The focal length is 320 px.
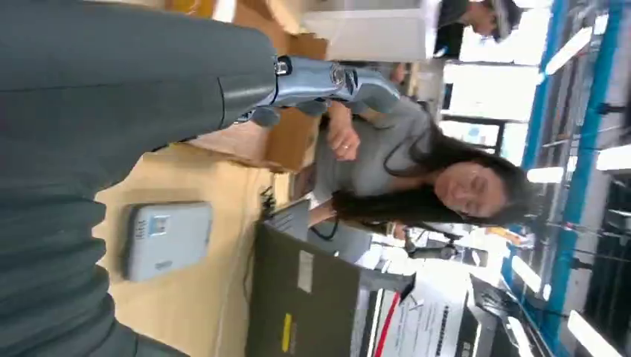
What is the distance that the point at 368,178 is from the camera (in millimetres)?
975

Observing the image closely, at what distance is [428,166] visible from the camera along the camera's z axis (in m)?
0.933

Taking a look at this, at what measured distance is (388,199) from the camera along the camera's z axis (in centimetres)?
98.0

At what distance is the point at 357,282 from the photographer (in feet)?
1.754

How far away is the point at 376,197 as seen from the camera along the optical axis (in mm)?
991
